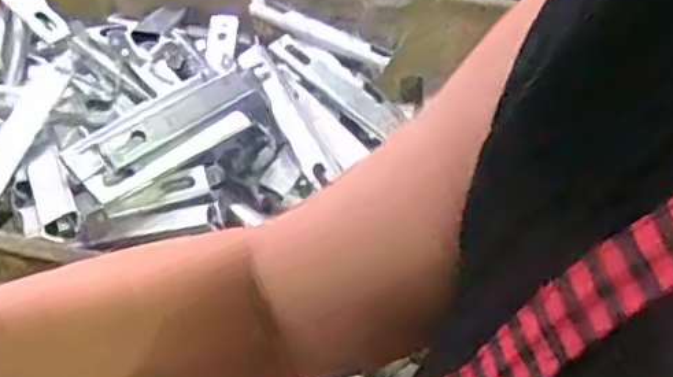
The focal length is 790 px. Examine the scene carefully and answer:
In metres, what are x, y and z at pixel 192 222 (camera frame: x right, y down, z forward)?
(-0.120, 0.028, 0.653)

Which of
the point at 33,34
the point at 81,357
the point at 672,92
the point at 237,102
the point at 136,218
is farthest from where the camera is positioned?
the point at 33,34

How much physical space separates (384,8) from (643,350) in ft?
2.261

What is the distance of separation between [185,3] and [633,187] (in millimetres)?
705

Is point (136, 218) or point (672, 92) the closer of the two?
point (672, 92)

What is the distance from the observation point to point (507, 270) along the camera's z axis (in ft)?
0.753

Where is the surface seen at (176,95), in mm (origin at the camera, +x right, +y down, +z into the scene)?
(-142, -82, 696)

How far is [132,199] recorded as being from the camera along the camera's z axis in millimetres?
648

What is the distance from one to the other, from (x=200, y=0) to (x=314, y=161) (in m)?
0.243

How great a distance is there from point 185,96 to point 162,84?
1.66 inches

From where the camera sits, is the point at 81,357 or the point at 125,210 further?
the point at 125,210

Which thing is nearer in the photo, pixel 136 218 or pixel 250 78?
pixel 136 218

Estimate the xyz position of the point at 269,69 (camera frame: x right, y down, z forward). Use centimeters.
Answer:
(-6.4, -11.3, 75.5)

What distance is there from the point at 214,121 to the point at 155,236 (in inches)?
4.66

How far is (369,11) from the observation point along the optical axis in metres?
0.841

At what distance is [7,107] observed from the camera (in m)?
0.698

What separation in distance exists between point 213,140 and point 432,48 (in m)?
0.285

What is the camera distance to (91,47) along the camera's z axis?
2.380 feet

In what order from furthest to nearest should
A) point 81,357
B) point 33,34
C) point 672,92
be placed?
1. point 33,34
2. point 81,357
3. point 672,92

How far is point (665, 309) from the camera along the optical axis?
188 mm

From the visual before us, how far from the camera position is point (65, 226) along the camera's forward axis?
631 mm

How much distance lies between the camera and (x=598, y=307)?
20.2 cm

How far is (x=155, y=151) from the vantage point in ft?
2.157
